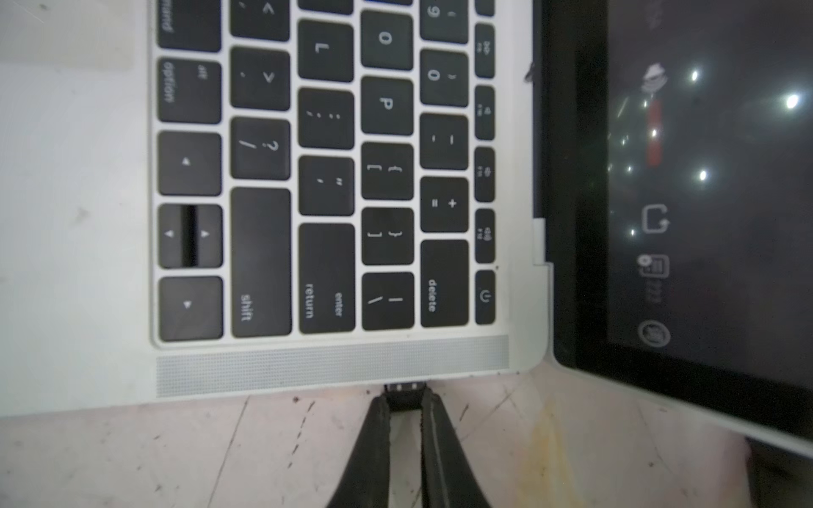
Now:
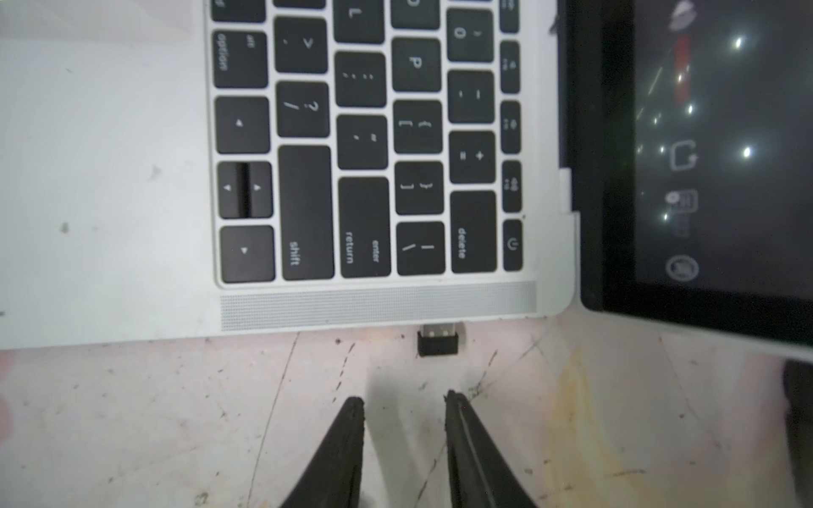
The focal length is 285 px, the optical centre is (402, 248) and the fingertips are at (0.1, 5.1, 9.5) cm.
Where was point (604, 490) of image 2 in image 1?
out of view
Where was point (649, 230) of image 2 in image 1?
[622, 291]
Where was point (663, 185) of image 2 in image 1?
[636, 246]
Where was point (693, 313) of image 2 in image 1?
[661, 381]
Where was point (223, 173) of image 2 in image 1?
[166, 217]
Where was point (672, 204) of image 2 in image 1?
[644, 267]
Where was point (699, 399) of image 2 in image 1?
[667, 447]
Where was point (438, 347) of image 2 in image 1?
[407, 400]
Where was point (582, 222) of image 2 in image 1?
[556, 274]
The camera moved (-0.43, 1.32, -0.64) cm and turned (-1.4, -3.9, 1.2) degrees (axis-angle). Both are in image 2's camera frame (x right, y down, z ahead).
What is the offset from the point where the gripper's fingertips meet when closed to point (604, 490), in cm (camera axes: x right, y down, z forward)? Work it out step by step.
In image 1: out of view, so can't triangulate
Depth ≈ 11.6 cm
Right of the camera ≈ 8.2 cm
Down from the camera ≈ 9.2 cm
From the fingertips = (right, down, depth) - fingertips = (8.2, 9.2, 11.6) - (0.1, 5.1, 9.5) = (8.1, 4.1, 2.1) cm
Would the fingertips close on that exact spot? no
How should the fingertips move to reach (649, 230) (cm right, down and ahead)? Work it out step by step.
In image 1: (622, 291)
Lens distortion: small, but non-square pixels can throw off triangulation
Depth ≈ 8.5 cm
Right of the camera = (x - centre x) × depth / focal length = (649 - 402) × 8.5 / 285 = 7.4 cm
Down from the camera = (y - centre y) × depth / focal length = (230 - 248) × 8.5 / 285 = -0.5 cm
From the fingertips = (right, down, depth) - fingertips = (7.4, -0.5, 8.5) - (0.1, 5.1, 9.5) = (7.3, -5.6, -1.0) cm
Would the fingertips close on that exact spot? no
